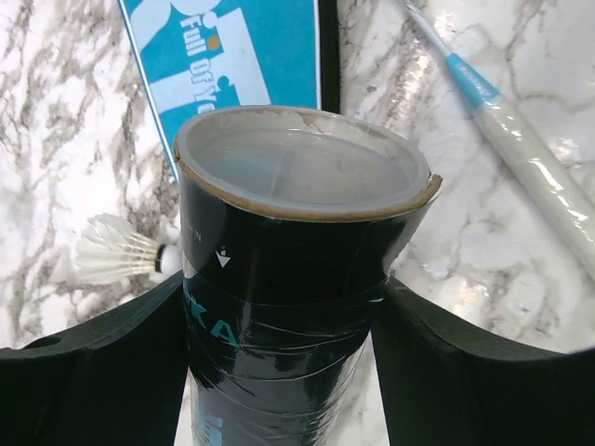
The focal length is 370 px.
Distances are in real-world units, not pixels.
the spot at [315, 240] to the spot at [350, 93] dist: 25 cm
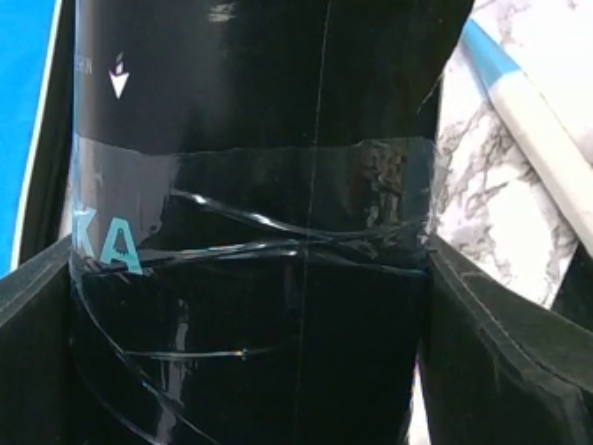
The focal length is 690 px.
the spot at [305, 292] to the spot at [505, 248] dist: 30 cm
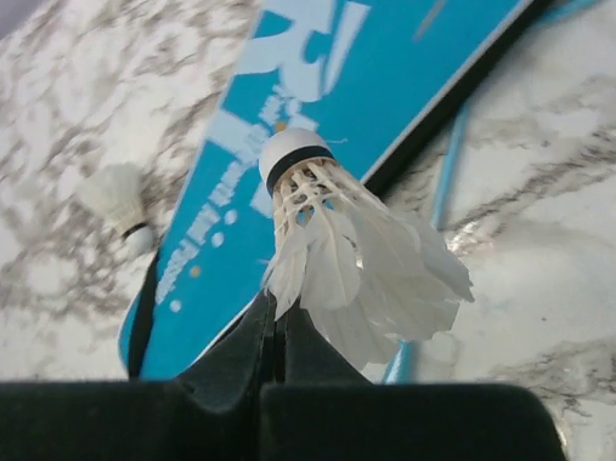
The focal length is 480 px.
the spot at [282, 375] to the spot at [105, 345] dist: 49 cm
